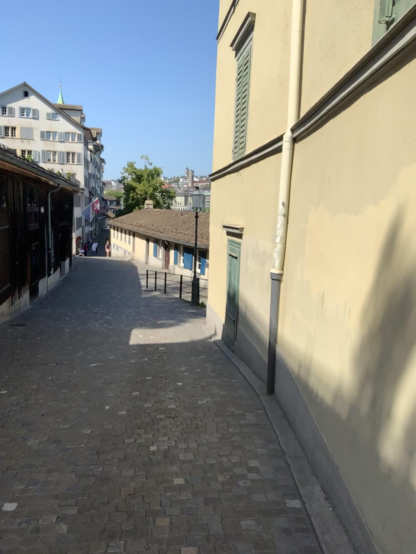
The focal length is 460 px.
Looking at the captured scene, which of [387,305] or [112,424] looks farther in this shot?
[112,424]

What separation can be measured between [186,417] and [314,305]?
1819 millimetres

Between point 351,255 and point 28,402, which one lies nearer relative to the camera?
point 351,255

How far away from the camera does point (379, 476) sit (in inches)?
80.0

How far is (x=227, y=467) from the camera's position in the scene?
333cm

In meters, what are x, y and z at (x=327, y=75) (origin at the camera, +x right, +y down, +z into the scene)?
(0.89, -1.51, 3.50)

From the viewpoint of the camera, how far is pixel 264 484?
10.0ft

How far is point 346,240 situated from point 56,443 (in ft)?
9.31

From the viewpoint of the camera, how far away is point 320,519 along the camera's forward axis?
2.58m

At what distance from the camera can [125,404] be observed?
16.1 ft

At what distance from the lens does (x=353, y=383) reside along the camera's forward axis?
2471mm

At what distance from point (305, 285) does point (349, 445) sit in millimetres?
1539

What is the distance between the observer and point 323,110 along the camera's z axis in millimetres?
3383

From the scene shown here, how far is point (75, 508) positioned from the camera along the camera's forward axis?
9.18ft

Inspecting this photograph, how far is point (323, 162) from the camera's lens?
11.1 feet

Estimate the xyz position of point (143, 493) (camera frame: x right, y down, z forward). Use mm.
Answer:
(-420, 1393, 2967)

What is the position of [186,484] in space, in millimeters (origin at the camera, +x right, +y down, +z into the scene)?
(-149, 1385, 3072)

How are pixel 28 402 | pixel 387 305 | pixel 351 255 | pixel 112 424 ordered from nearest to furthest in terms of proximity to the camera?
1. pixel 387 305
2. pixel 351 255
3. pixel 112 424
4. pixel 28 402

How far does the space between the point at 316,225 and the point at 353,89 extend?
1.06m

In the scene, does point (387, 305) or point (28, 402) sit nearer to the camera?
point (387, 305)

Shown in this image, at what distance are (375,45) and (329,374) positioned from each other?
190cm

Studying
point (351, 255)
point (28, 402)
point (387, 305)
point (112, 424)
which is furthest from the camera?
point (28, 402)

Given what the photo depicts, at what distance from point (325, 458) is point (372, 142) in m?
1.93
